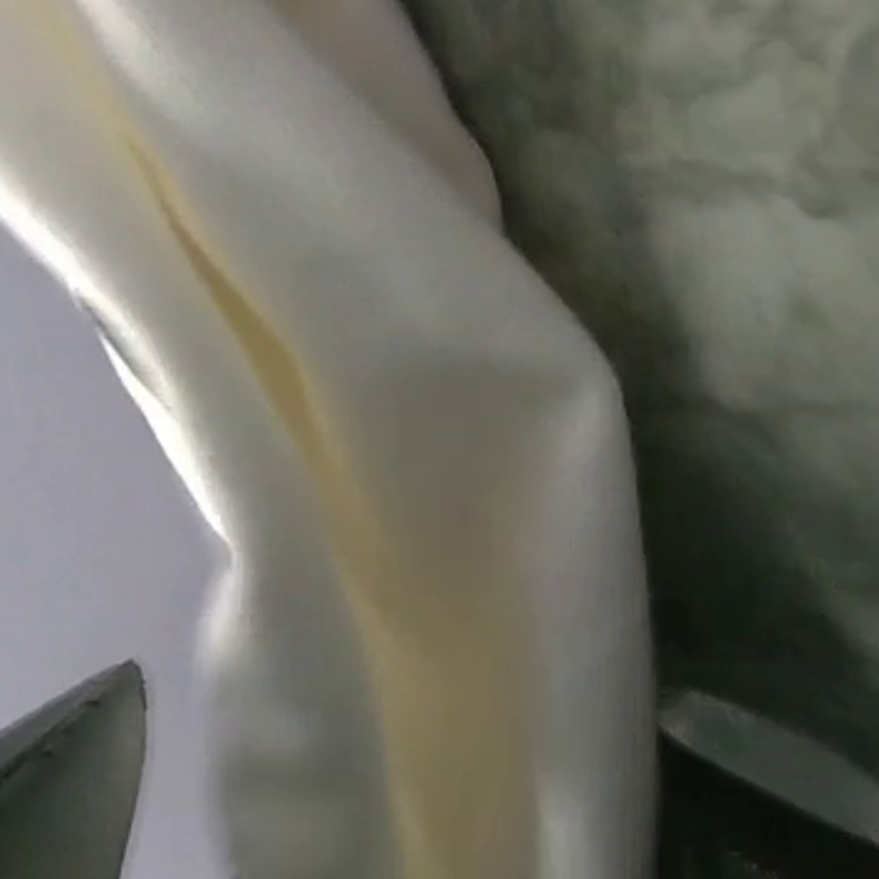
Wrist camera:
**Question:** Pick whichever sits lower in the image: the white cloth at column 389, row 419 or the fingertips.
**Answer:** the fingertips

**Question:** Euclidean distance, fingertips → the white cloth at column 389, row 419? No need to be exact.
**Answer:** 7 centimetres

